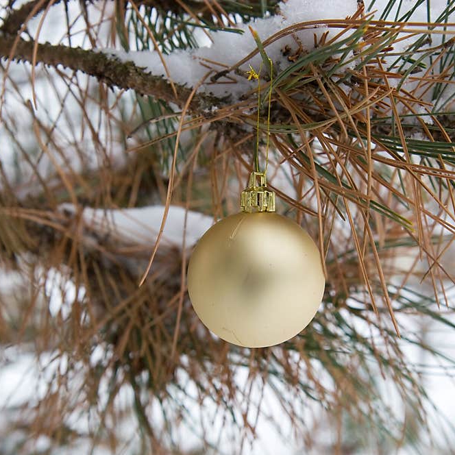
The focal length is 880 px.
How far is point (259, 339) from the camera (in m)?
0.325
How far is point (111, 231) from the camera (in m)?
0.496
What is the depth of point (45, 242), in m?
0.506
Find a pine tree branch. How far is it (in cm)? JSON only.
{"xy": [44, 56], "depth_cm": 38.5}
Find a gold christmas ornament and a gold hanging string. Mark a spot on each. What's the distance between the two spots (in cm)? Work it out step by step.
Gold christmas ornament: at (255, 273), depth ≈ 31.5 cm
Gold hanging string: at (257, 177), depth ≈ 33.7 cm
Difference across the image ≈ 3.7 cm
Depth difference = 33.7 - 31.5 = 2.2 cm
Total distance = √(difference across the image² + depth difference²) = √(3.7² + 2.2²) = 4.3 cm
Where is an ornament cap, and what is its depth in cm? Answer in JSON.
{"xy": [257, 195], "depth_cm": 33.8}
